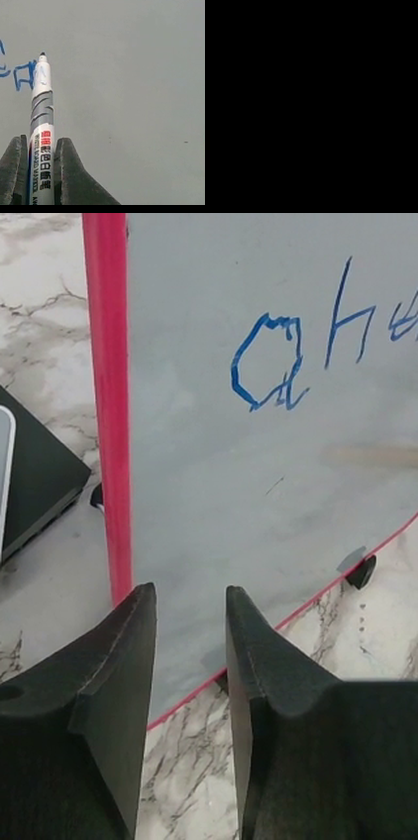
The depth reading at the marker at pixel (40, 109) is sixteen centimetres.
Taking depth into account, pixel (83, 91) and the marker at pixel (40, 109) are eight centimetres apart.
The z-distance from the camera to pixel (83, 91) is twenty-four centimetres.
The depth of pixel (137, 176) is twenty-five centimetres.
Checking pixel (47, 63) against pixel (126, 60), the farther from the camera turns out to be pixel (126, 60).
